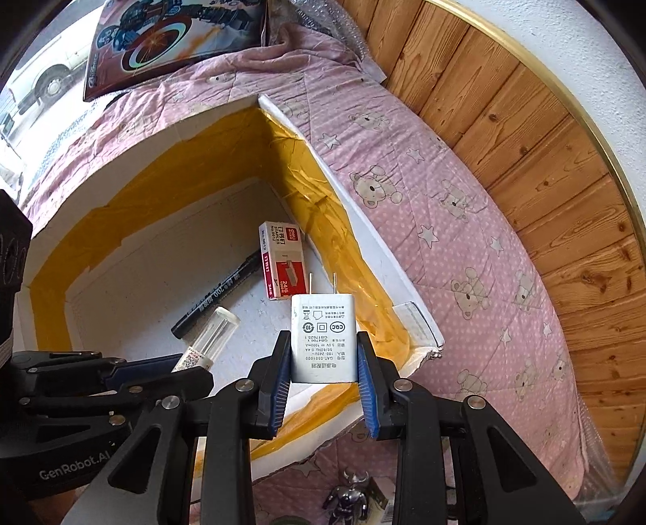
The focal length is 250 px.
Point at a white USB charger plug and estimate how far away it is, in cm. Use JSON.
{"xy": [323, 335], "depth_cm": 10.9}
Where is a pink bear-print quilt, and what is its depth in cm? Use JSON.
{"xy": [464, 225], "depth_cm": 30.0}
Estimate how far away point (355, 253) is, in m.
0.164
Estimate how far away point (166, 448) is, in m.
0.045
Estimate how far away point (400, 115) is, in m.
0.340
